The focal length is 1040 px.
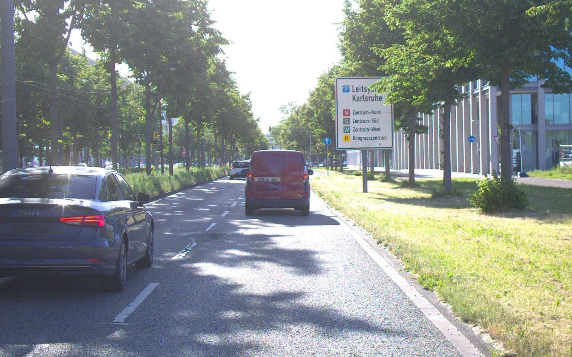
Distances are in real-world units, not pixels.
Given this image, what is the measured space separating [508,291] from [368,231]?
9.75m

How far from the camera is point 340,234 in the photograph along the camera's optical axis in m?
19.9

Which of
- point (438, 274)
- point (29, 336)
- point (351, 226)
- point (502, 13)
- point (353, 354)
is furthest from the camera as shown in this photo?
point (502, 13)

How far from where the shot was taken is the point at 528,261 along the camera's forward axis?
13974 mm

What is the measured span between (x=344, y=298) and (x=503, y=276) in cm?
216

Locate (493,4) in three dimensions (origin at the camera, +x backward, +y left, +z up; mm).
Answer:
(-26577, -5324, 4454)

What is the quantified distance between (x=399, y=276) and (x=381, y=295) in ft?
5.53

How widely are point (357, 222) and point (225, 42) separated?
25.4 metres

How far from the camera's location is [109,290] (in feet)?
35.1

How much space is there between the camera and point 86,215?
10.3 meters

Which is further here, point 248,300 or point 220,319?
point 248,300

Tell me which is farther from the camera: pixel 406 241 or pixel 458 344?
pixel 406 241

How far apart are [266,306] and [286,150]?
16.6 meters

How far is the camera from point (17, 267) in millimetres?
10011

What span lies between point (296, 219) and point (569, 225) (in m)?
6.49

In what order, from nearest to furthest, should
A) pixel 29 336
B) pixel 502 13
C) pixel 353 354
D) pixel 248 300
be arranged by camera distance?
pixel 353 354 < pixel 29 336 < pixel 248 300 < pixel 502 13

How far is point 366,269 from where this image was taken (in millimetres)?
14055

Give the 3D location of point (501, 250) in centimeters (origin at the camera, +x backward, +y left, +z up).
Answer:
(-1561, -324, -108)

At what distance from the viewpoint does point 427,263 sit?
1346 centimetres

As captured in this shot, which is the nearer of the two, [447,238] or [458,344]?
[458,344]

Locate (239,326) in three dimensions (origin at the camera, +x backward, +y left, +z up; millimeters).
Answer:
(-9246, 419, -1314)

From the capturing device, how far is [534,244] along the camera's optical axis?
686 inches

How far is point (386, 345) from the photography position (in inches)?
328
